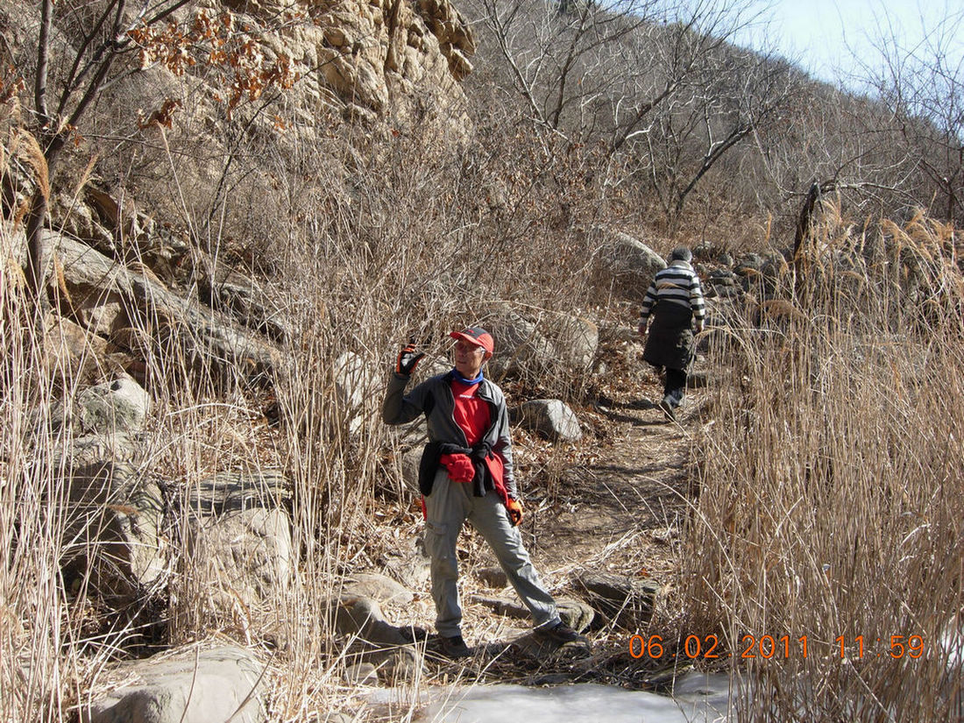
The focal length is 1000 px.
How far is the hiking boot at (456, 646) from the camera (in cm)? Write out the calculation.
Edges: (439, 648), (469, 648)
Physical span ≈ 15.4 cm
Span in pixels = 469 - 439 = 30 px
Distance from the camera = focal length × physical span / span in pixels = 1000 × 15.4 / 30 = 513.3 cm
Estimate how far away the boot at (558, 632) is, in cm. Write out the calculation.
Edges: (536, 635), (584, 636)
Physical span ≈ 24.9 cm
Span in pixels = √((584 - 536)² + (636 - 635)²) = 48 px
Distance from the camera = focal length × physical span / span in pixels = 1000 × 24.9 / 48 = 518.8 cm
